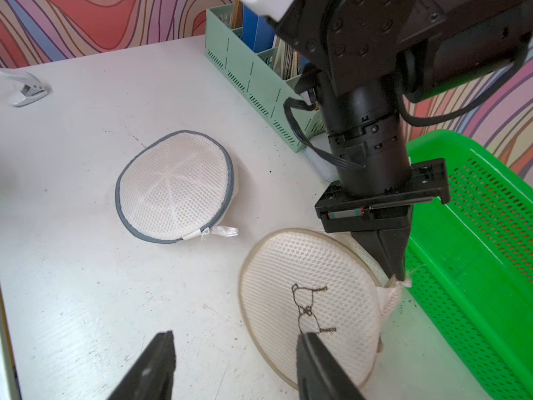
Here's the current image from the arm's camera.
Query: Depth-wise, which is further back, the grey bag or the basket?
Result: The basket
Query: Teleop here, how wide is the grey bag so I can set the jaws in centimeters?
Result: About 16.0 cm
